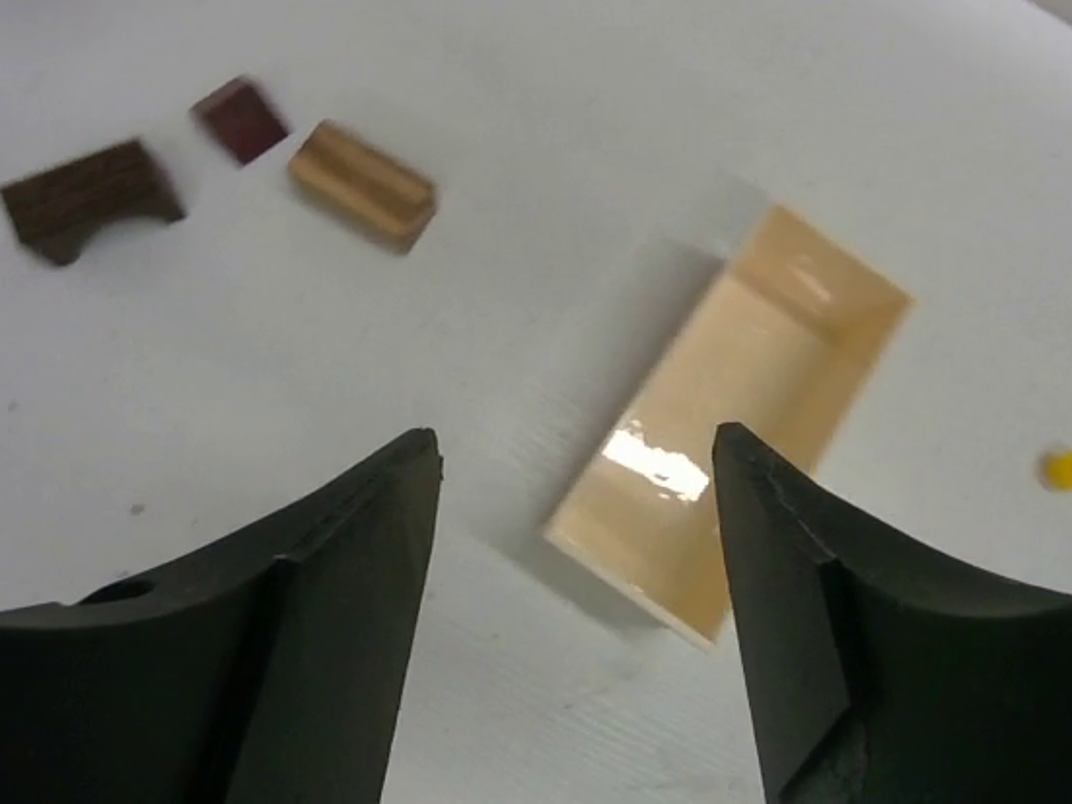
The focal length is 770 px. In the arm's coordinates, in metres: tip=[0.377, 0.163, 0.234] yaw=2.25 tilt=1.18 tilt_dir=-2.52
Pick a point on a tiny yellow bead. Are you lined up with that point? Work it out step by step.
Tiny yellow bead: at (1067, 468)
Where the gripper would land if it went straight down: (529, 522)
Error right in the picture ≈ 0.262 m
Error up in the picture ≈ 0.026 m
Picture right, in the arm's axes = (cos(yaw), sin(yaw)) = (cos(2.25), sin(2.25)) = (-0.628, 0.778)
Picture up, in the arm's axes = (-sin(yaw), cos(yaw)) = (-0.778, -0.628)
Move = error right × picture right + error up × picture up = 0.262 × (-0.628, 0.778) + 0.026 × (-0.778, -0.628) = (-0.185, 0.188) m
Target = tip + move = (0.377, 0.163) + (-0.185, 0.188) = (0.192, 0.351) m
Length of the move = √((-0.185)² + 0.188²) = 0.264 m
Lined up (within 0.02 m)? 0.264 ≥ 0.02, so no
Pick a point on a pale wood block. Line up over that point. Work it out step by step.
Pale wood block: at (362, 182)
Where the gripper would land if it went straight down: (529, 522)
Error right in the picture ≈ -0.078 m
Error up in the picture ≈ 0.144 m
Picture right, in the arm's axes = (cos(yaw), sin(yaw)) = (cos(2.25), sin(2.25)) = (-0.628, 0.778)
Picture up, in the arm's axes = (-sin(yaw), cos(yaw)) = (-0.778, -0.628)
Move = error right × picture right + error up × picture up = -0.078 × (-0.628, 0.778) + 0.144 × (-0.778, -0.628) = (-0.063, -0.151) m
Target = tip + move = (0.377, 0.163) + (-0.063, -0.151) = (0.314, 0.012) m
Length of the move = √((-0.063)² + (-0.151)²) = 0.164 m
Already lined up (within 0.02 m)? 0.164 ≥ 0.02, so no
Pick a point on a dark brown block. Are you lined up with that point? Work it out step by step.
Dark brown block: at (92, 197)
Where the gripper would land if it went straight down: (529, 522)
Error right in the picture ≈ -0.189 m
Error up in the picture ≈ 0.130 m
Picture right, in the arm's axes = (cos(yaw), sin(yaw)) = (cos(2.25), sin(2.25)) = (-0.628, 0.778)
Picture up, in the arm's axes = (-sin(yaw), cos(yaw)) = (-0.778, -0.628)
Move = error right × picture right + error up × picture up = -0.189 × (-0.628, 0.778) + 0.130 × (-0.778, -0.628) = (0.018, -0.229) m
Target = tip + move = (0.377, 0.163) + (0.018, -0.229) = (0.395, -0.066) m
Length of the move = √(0.018² + (-0.229)²) = 0.230 m
Lined up (within 0.02 m)? 0.230 ≥ 0.02, so no
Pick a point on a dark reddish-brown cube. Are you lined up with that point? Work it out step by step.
Dark reddish-brown cube: at (238, 117)
Where the gripper would land if it went straight down: (529, 522)
Error right in the picture ≈ -0.140 m
Error up in the picture ≈ 0.181 m
Picture right, in the arm's axes = (cos(yaw), sin(yaw)) = (cos(2.25), sin(2.25)) = (-0.628, 0.778)
Picture up, in the arm's axes = (-sin(yaw), cos(yaw)) = (-0.778, -0.628)
Move = error right × picture right + error up × picture up = -0.140 × (-0.628, 0.778) + 0.181 × (-0.778, -0.628) = (-0.053, -0.223) m
Target = tip + move = (0.377, 0.163) + (-0.053, -0.223) = (0.324, -0.060) m
Length of the move = √((-0.053)² + (-0.223)²) = 0.229 m
Lined up (within 0.02 m)? 0.229 ≥ 0.02, so no
